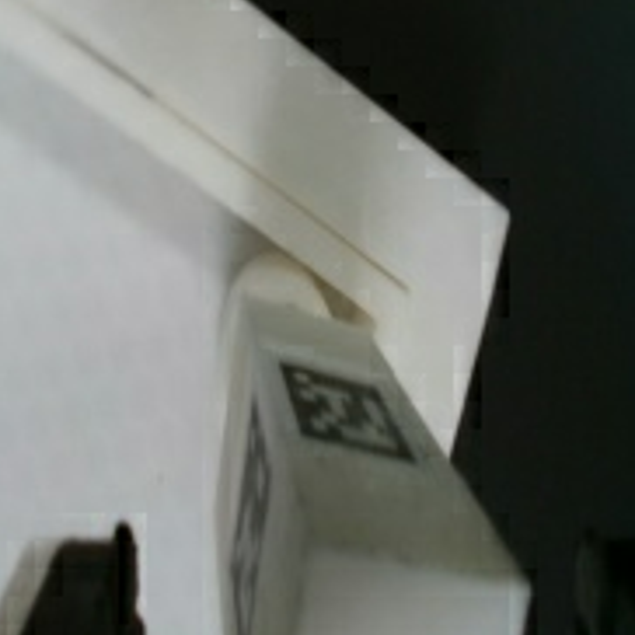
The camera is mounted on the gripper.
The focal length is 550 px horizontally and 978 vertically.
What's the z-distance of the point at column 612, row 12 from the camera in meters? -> 0.165 m
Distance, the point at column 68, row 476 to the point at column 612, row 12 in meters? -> 0.179 m
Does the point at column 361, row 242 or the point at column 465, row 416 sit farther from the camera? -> the point at column 465, row 416
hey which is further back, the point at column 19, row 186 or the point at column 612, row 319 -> the point at column 612, row 319
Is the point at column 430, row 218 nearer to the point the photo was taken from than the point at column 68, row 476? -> yes
